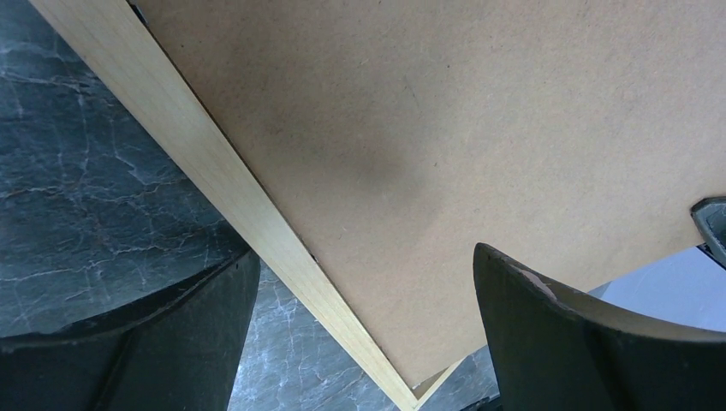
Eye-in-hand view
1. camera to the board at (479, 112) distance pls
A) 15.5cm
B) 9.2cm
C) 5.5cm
A)
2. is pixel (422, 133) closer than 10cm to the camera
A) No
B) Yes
A)
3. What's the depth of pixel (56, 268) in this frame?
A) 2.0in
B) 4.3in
B)
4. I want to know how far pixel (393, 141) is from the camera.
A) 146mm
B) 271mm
A)
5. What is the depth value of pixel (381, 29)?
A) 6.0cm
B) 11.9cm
B)
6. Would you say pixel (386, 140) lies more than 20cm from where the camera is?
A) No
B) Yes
A)
